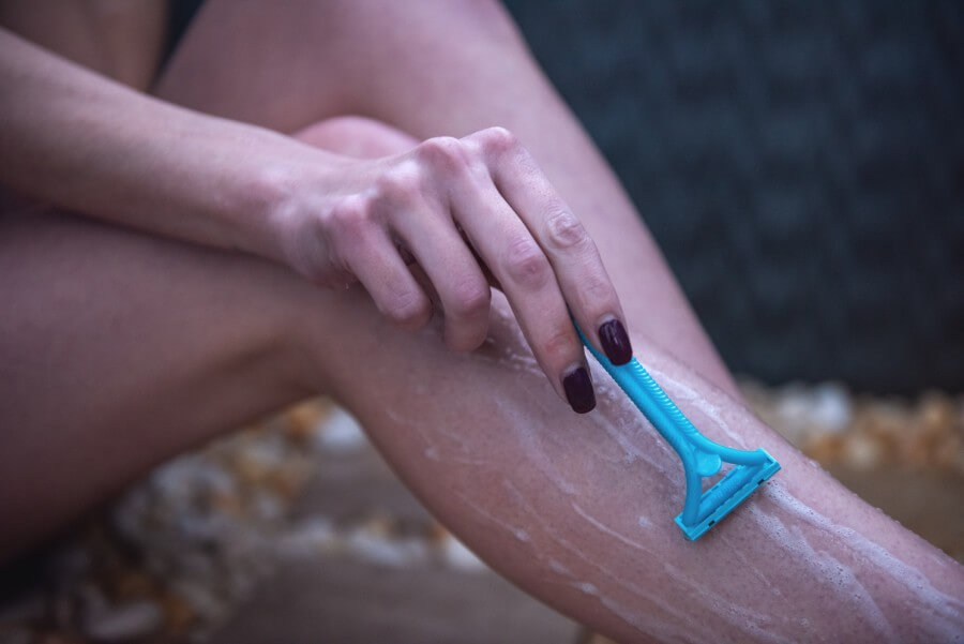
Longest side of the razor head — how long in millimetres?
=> 40mm
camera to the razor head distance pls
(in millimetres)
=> 446mm
